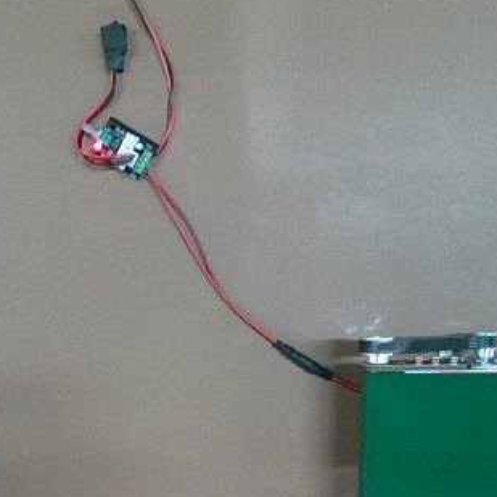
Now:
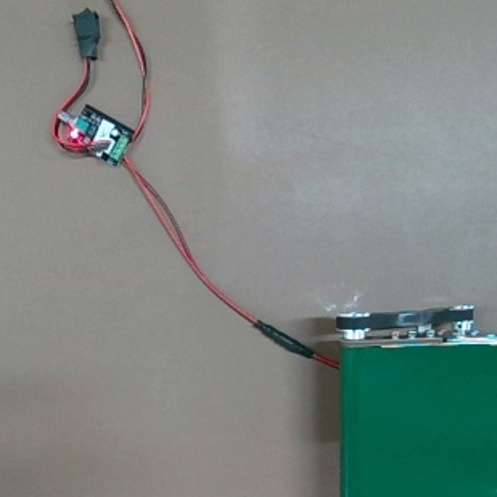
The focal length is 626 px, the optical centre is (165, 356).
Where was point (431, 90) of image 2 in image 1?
[459, 114]
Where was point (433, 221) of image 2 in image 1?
[457, 245]
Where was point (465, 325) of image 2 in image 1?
[488, 352]
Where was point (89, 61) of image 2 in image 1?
[115, 74]
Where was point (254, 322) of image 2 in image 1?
[274, 342]
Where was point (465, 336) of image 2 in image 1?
[489, 364]
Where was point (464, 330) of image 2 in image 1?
[487, 357]
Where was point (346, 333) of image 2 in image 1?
[369, 357]
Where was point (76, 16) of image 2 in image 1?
[104, 28]
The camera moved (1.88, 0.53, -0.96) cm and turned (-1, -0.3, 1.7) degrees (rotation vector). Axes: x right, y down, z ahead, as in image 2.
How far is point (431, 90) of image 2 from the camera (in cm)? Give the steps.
In image 1: (459, 114)
Lens distortion: small
With the camera's turn undone = (459, 114) rotated by (1, 0.3, -1.7) degrees = (458, 92)
Parallax in x = 458 - 431 = 27 px
Pixels from centre = 458 - 165 = 293 px
Depth = (focal length × move right - pixels from centre × move ahead) / parallax = (626 × 1.88 - 293 × (-0.96)) / 27 = (1176.88 - (-281.28)) / 27 = 1458.16 / 27 = 54.0 cm
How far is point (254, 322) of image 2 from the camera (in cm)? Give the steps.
In image 1: (274, 342)
Lens distortion: small
With the camera's turn undone = (274, 342) rotated by (1, 0.3, -1.7) degrees = (277, 328)
Parallax in x = 277 - 254 = 23 px
Pixels from centre = 277 - 165 = 112 px
Depth = (focal length × move right - pixels from centre × move ahead) / parallax = (626 × 1.88 - 112 × (-0.96)) / 23 = (1176.88 - (-107.52)) / 23 = 1284.4 / 23 = 55.8 cm
